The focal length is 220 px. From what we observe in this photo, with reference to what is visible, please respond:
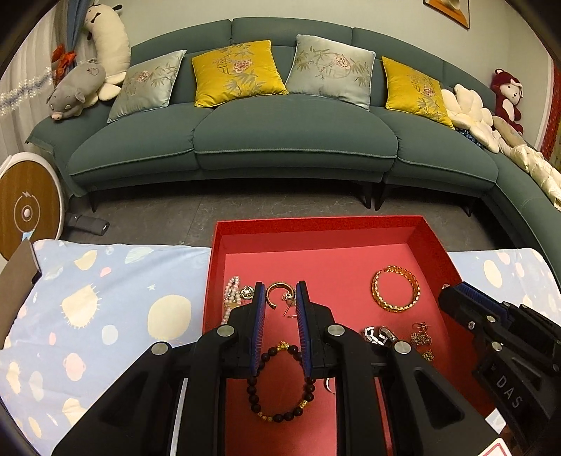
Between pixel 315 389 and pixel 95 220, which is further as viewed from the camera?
pixel 95 220

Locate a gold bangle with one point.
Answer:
[397,287]

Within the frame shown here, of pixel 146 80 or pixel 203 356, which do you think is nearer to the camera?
pixel 203 356

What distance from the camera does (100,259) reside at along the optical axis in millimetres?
215

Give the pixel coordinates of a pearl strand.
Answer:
(232, 294)

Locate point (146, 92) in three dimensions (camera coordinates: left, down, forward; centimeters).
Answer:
(66.6, -70.6, 73.8)

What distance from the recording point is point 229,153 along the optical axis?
2.112 ft

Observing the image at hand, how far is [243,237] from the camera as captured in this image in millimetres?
223

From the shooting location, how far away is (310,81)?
825 mm

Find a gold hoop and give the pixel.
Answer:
[277,291]

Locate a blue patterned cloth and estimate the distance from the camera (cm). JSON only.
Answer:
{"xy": [105, 308], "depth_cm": 17.6}

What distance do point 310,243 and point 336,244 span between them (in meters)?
0.03

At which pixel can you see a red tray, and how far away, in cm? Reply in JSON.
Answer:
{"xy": [431, 239], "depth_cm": 21.0}

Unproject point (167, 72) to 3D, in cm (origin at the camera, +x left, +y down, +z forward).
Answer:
(57.4, -82.1, 74.5)

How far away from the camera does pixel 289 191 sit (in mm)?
986

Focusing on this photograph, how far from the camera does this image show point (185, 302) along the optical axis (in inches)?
7.72

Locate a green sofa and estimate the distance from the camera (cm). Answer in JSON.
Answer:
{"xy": [280, 141], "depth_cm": 62.8}

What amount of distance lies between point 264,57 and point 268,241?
1048mm

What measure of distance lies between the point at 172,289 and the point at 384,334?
8.52 inches

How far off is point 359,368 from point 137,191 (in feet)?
4.20

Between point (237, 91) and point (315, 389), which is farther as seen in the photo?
point (237, 91)

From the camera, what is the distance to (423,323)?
0.594 ft

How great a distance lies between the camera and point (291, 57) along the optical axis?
0.86 m
